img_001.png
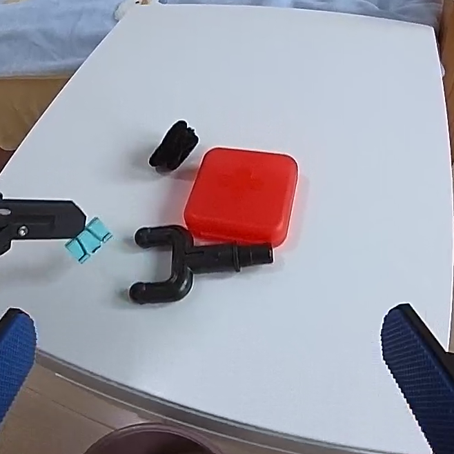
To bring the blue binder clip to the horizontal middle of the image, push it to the right.
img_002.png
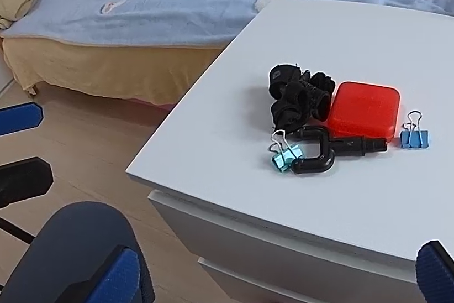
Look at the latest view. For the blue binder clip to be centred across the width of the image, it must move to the left.
